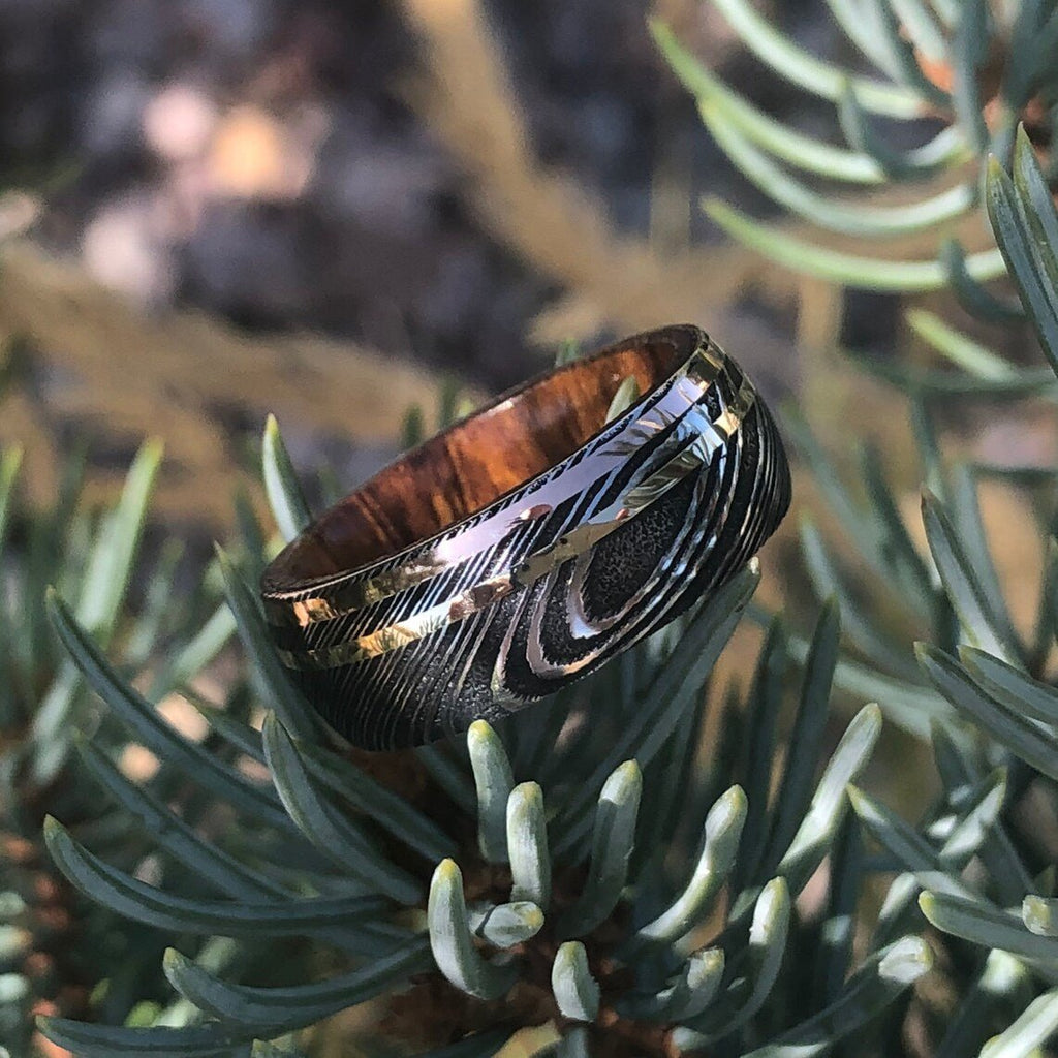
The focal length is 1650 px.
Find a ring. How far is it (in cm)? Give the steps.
Pixel: (528, 541)
Opposite edges: (296, 677), (760, 406)
Apparent size = √((760 − 296)² + (677 − 406)²) = 537 px
True size ≈ 2.1 cm
Distance from the camera = focal length × true size ÷ apparent size = 1650 × 2.1 ÷ 537 = 6.5 cm
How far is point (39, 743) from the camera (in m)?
0.07
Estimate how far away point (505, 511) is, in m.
0.07
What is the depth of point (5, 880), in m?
0.07
